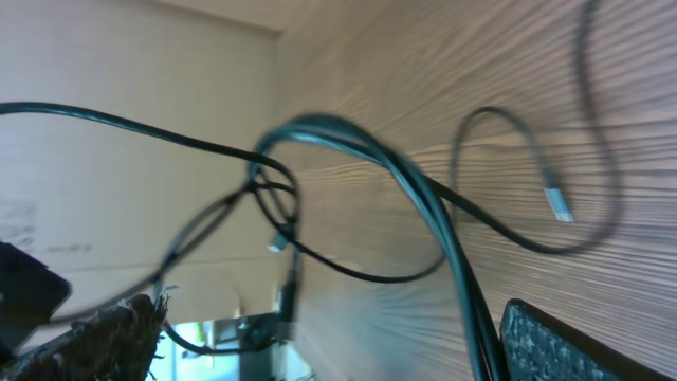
### Check whether the silver-tipped plug sits less than 10cm away from the jaw tips.
No

